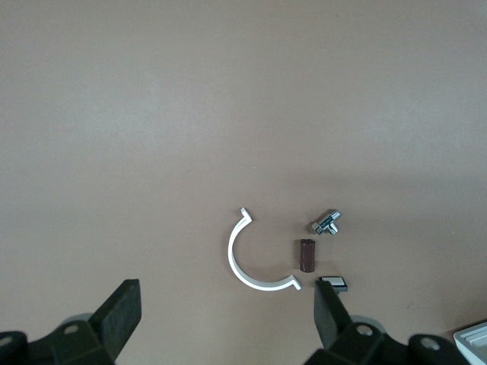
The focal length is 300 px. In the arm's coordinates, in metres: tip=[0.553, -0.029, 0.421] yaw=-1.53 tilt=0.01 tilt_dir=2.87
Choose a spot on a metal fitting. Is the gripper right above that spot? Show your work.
Metal fitting: pixel (325, 224)
Spot straight below the gripper: (241, 195)
Gap right in the image ≈ 0.163 m
Gap up in the image ≈ -0.060 m
Image right, in the arm's axes = (cos(yaw), sin(yaw)) = (cos(-1.53), sin(-1.53)) = (0.041, -0.999)
Image up, in the arm's axes = (-sin(yaw), cos(yaw)) = (0.999, 0.041)
Move = gap right × image right + gap up × image up = 0.163 × (0.041, -0.999) + (-0.060) × (0.999, 0.041) = (-0.053, -0.165) m
New position = tip + move = (0.553, -0.029) + (-0.053, -0.165) = (0.500, -0.194) m
Length of the move = √((-0.053)² + (-0.165)²) = 0.173 m
Lined up (within 0.02 m)? 0.173 ≥ 0.02, so no
